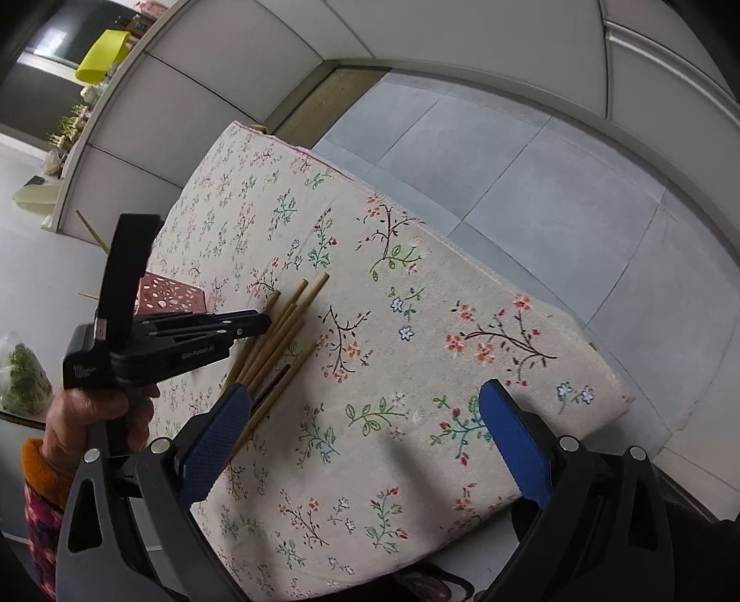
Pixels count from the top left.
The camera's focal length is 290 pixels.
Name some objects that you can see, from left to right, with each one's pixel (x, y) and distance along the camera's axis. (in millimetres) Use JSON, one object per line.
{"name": "wooden chopstick", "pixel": [252, 387], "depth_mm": 236}
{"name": "wooden chopstick", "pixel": [259, 413], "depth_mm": 225}

